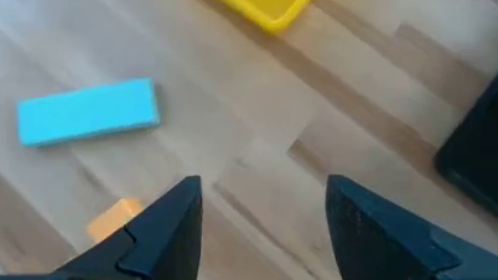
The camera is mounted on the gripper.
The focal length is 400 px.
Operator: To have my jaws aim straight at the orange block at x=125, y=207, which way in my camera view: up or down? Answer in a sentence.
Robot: Aiming the end effector at the orange block at x=125, y=207 requires, in the camera image, a move down.
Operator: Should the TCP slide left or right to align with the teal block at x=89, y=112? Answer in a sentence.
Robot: Relative to my fingers, the teal block at x=89, y=112 is on my left.
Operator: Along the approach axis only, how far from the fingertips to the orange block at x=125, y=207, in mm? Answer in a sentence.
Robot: For the fingertips to be even with the orange block at x=125, y=207, the arm must advance 102 mm.
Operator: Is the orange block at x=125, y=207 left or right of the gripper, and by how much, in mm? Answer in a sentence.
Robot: The left-right offset of the orange block at x=125, y=207 with respect to the end effector is 71 mm left.
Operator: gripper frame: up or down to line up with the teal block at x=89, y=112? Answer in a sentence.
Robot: To aim directly at the teal block at x=89, y=112, the end effector must shift, in its own frame, down.
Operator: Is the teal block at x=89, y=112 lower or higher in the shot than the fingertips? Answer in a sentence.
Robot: In the shot, the teal block at x=89, y=112 appears higher than the fingertips.
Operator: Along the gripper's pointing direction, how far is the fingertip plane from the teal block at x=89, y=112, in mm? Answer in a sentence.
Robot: Depth-wise, along the approach, the teal block at x=89, y=112 lies in front of the fingers by 145 mm.
